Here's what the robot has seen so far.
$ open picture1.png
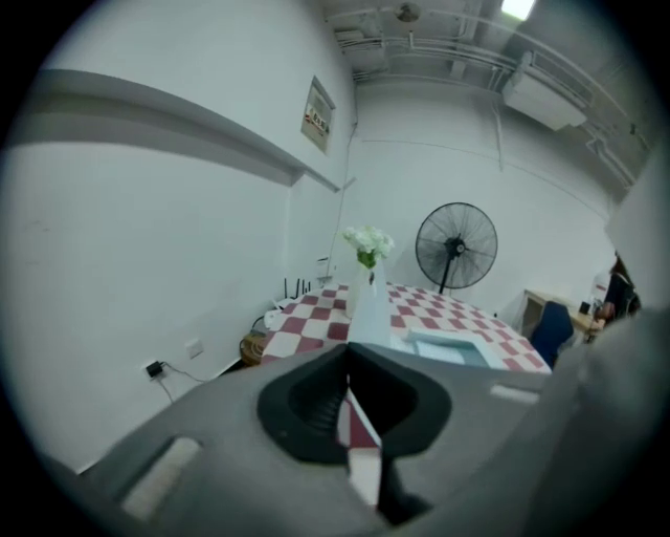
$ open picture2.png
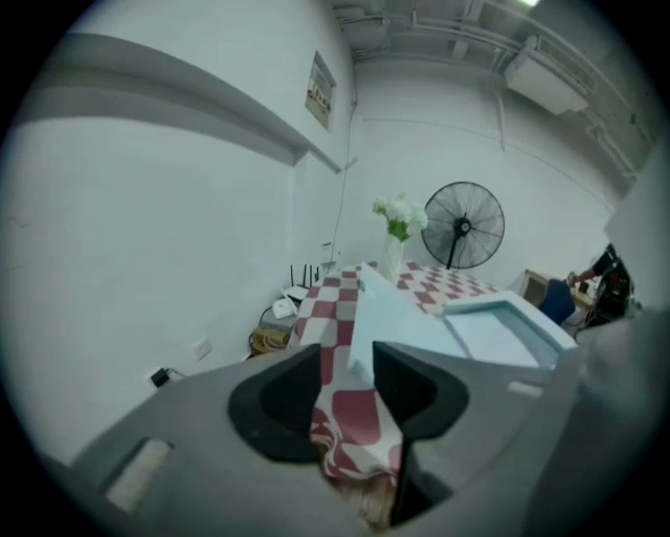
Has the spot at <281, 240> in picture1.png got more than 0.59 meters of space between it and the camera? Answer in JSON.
{"result": true}
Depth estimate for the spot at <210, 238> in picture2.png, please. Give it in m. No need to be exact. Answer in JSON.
{"result_m": 0.6}
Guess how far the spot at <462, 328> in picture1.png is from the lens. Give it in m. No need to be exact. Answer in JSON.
{"result_m": 0.5}
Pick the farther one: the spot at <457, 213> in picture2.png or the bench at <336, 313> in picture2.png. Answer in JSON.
{"result": "spot at <457, 213> in picture2.png"}
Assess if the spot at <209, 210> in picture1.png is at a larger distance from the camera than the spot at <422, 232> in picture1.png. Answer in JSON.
{"result": false}
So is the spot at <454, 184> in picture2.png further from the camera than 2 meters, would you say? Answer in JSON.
{"result": false}
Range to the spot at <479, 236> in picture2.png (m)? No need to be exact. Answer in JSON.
{"result_m": 1.2}
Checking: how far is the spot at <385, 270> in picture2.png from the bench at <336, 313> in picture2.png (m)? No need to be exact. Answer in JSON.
{"result_m": 0.2}
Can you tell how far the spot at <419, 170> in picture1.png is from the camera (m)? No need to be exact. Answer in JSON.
{"result_m": 1.4}
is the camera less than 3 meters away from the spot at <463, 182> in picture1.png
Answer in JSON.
{"result": true}
